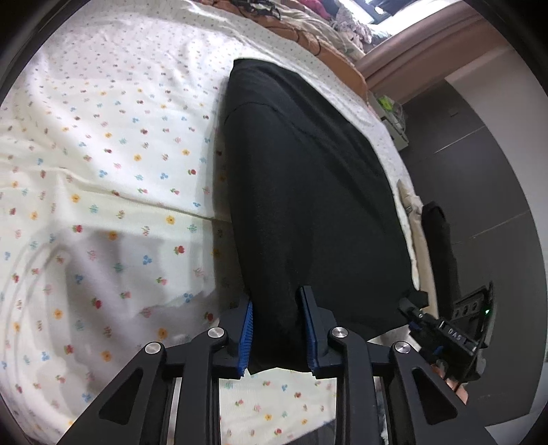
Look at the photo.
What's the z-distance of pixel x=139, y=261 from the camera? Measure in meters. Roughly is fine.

0.13 m

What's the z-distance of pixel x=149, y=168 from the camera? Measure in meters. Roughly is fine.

0.15 m

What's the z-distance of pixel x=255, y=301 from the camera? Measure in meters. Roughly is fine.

0.11 m

